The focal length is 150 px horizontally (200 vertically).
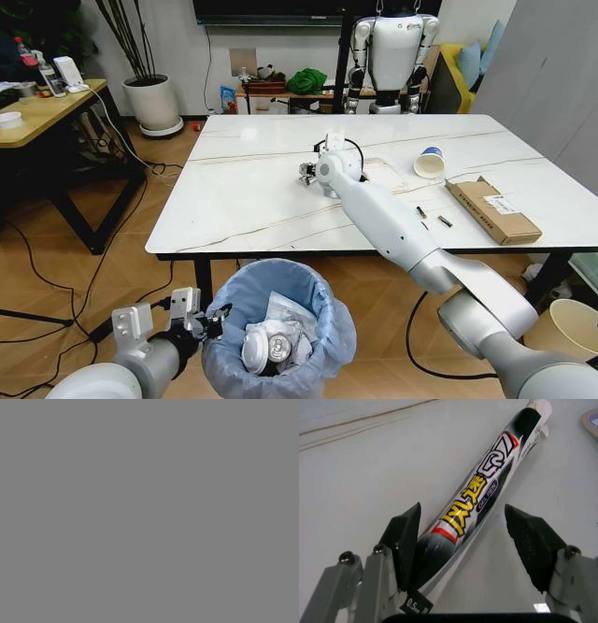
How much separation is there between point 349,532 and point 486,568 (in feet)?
0.429

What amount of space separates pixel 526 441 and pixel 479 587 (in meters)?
0.099

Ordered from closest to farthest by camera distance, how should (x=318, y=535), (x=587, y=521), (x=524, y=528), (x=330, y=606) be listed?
(x=330, y=606)
(x=524, y=528)
(x=587, y=521)
(x=318, y=535)

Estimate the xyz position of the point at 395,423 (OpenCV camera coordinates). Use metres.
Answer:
(-0.070, -0.091, 0.206)

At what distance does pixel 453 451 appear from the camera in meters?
0.172

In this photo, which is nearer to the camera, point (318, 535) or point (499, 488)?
point (499, 488)

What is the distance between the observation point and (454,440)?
179 millimetres

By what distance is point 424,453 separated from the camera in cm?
17.6

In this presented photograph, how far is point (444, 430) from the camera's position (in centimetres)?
18.8

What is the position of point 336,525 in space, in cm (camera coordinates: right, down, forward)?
(-11.3, 1.0, 15.2)

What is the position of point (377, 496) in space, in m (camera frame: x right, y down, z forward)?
(-0.074, -0.012, 0.160)

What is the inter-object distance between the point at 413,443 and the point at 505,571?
0.482ft

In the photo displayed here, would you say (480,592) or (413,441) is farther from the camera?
(413,441)

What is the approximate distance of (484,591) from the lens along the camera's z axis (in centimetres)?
11.3

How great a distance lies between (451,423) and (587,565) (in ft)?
0.560

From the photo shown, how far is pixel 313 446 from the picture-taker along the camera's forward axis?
8.22 inches

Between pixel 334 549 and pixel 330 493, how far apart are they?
0.056 m

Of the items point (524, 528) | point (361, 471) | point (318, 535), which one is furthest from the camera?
point (361, 471)

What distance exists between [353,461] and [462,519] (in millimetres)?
159

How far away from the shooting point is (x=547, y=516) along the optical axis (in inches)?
5.08

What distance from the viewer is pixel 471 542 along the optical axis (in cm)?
11.6

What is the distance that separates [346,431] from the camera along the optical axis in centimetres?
21.3

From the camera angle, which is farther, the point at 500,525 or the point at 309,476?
the point at 309,476
